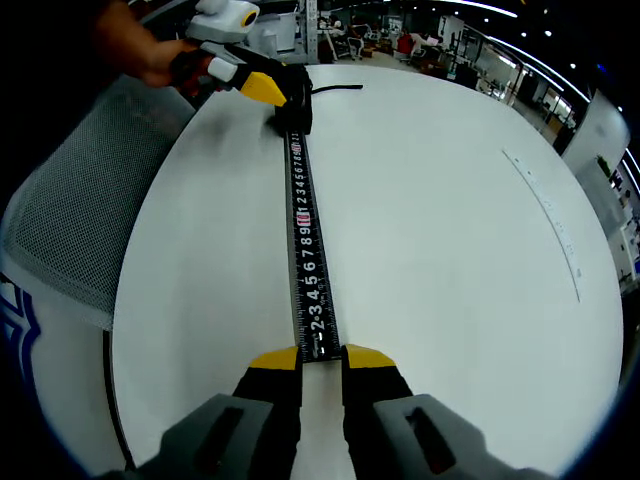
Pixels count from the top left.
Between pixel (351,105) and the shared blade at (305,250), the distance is 10.9 inches.
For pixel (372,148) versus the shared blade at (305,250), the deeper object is pixel (372,148).
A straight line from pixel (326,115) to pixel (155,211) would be 10.3 inches long.
